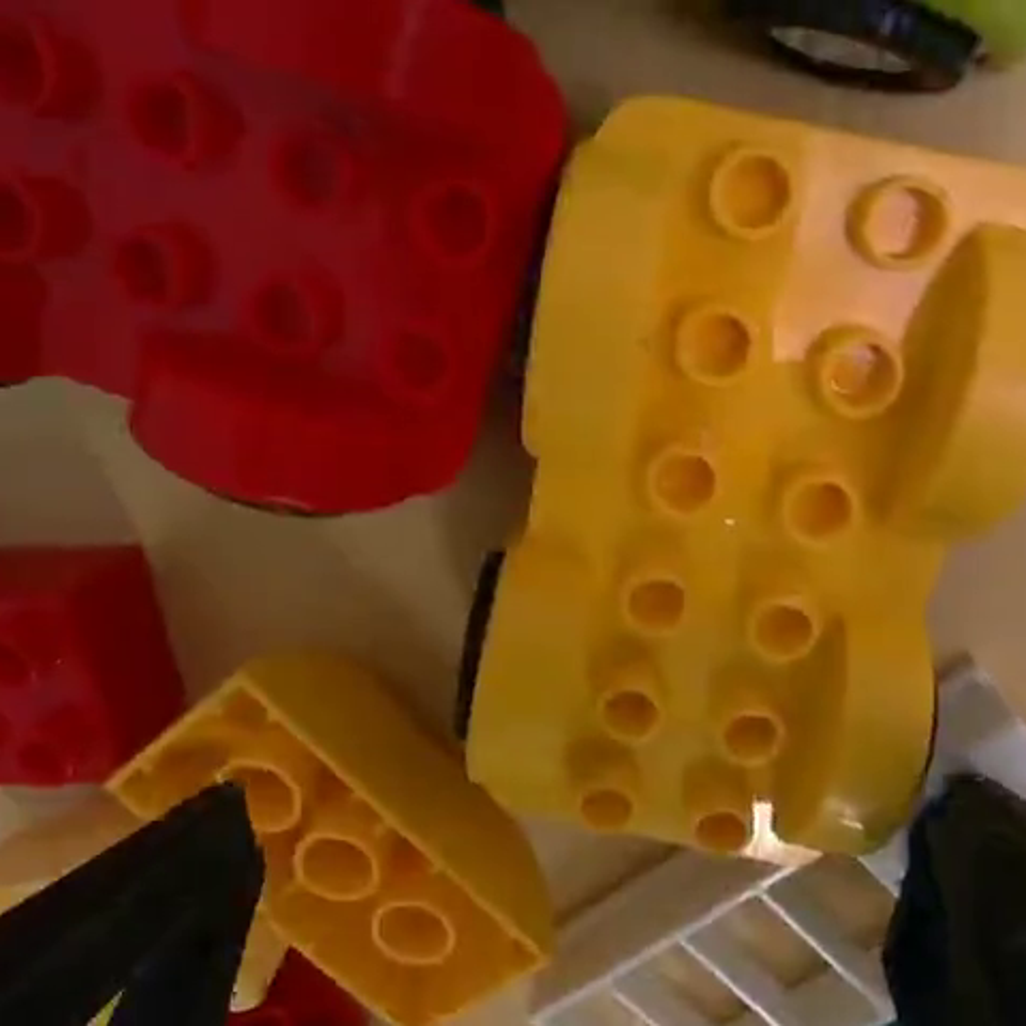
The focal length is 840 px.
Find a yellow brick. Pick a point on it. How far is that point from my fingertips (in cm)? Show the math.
Where the fingertips would meet: pixel (597, 824), depth ~ 9.5 cm
Yellow brick: pixel (811, 336), depth ~ 9.0 cm
Forward = object depth - fingertip depth = 9.0 - 9.5 = -0.5 cm
Right of the fingertips ~ 2.3 cm
Down from the fingertips ~ -5.4 cm
Total distance = sqrt(forward**2 + right**2 + down**2) = sqrt((-0.5)**2 + 2.3**2 + (-5.4)**2) = 5.9 cm
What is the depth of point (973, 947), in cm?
8.5
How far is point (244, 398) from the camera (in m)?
0.09
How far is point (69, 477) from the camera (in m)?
0.13
